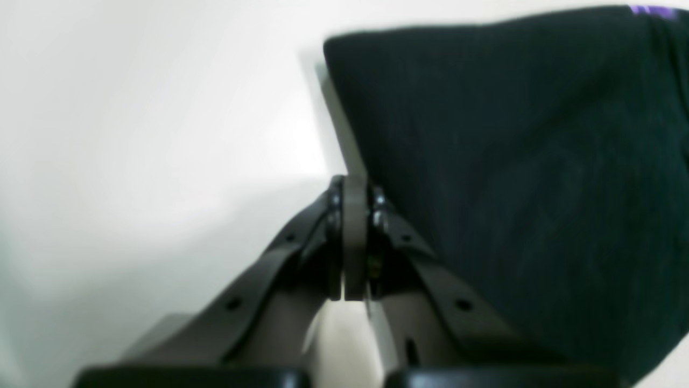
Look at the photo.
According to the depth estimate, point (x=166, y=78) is 5 in from the camera.
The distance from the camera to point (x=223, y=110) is 5 in.
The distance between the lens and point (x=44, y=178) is 4 in.
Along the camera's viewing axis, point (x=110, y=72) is 5 in out.
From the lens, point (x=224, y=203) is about 5 in away.
